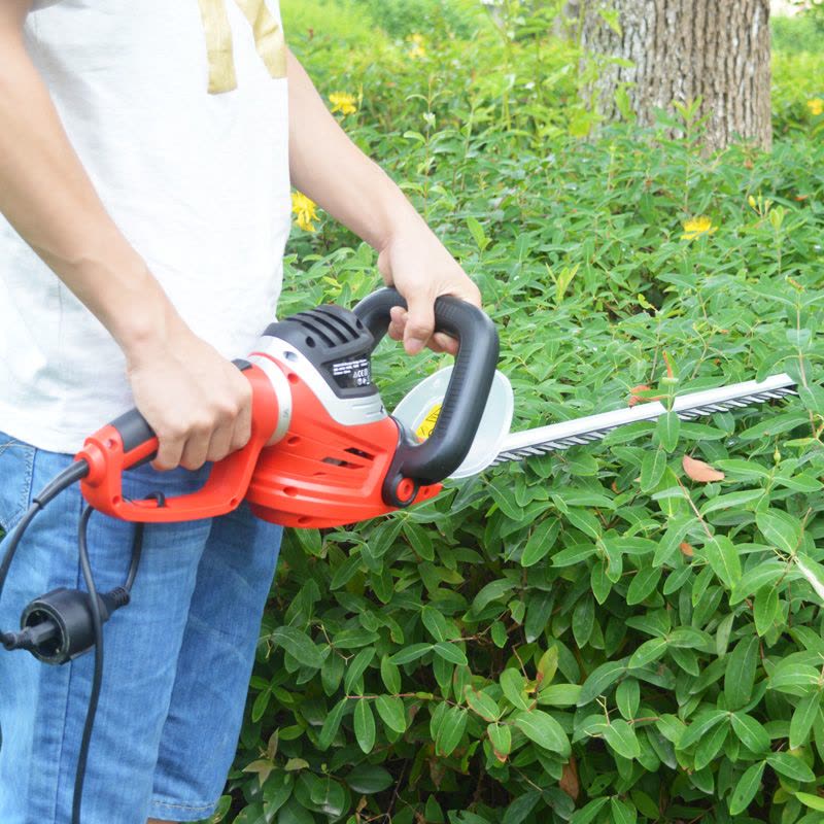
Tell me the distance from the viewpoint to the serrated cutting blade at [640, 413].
1.86 metres
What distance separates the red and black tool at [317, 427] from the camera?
1.49 metres
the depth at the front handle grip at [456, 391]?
1.55 metres
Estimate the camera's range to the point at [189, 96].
1.40 metres
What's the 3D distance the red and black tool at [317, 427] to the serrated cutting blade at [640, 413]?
0.50 metres
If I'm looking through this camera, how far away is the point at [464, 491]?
1.85 metres
